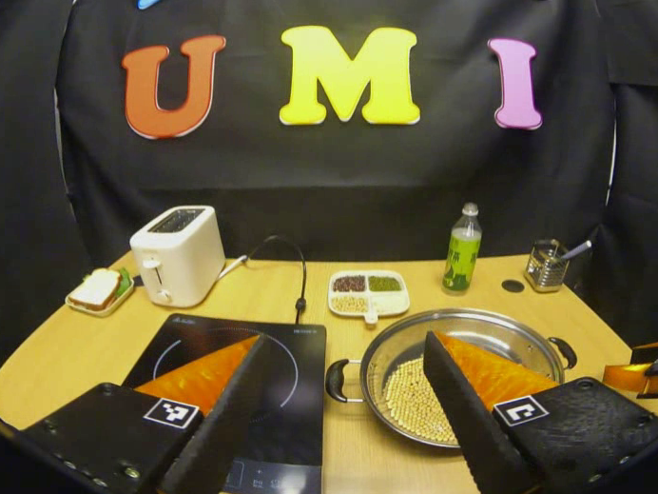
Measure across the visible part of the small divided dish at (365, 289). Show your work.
True size ≈ 14.7 cm
Edge pixels: (328, 293), (407, 293)
Apparent size = 407 - 328 = 79 px
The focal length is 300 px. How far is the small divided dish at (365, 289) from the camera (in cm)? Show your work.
Depth = focal length · true size / apparent size = 300 · 14.7 / 79 = 55.8 cm
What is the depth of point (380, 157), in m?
0.705
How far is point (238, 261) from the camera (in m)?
0.656
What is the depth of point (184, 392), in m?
0.079
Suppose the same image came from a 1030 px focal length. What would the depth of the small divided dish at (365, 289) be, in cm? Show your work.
Depth = focal length · true size / apparent size = 1030 · 14.7 / 79 = 191.7 cm
